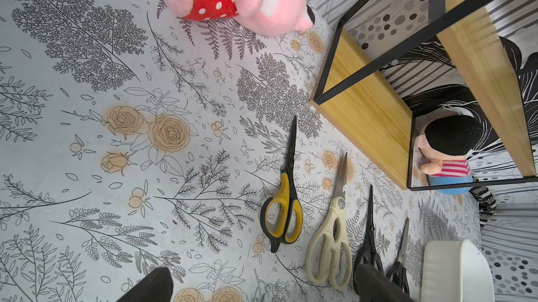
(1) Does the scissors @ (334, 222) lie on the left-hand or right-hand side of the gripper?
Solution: right
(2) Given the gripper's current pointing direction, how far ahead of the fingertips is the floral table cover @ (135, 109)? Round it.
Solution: 13 cm
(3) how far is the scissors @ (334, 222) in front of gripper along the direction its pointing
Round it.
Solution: 16 cm
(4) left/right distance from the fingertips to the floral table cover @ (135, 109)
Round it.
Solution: left by 12 cm
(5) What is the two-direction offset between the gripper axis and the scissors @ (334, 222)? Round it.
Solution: right by 11 cm and down by 12 cm
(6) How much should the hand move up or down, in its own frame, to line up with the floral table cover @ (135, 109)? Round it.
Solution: up by 4 cm
